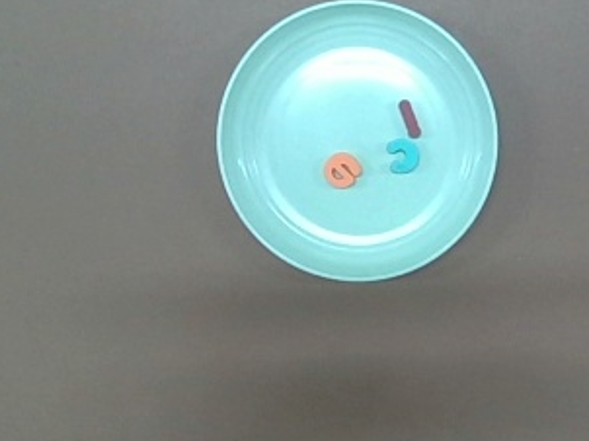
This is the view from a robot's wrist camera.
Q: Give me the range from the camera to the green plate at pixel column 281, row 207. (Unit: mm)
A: 551
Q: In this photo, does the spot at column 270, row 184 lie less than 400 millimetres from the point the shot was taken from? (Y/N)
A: N
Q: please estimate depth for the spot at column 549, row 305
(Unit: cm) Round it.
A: 55
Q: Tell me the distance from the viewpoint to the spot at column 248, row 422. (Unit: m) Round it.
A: 0.59
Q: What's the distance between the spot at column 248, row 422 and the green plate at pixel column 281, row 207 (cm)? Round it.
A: 17
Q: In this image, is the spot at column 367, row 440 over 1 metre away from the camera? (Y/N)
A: N
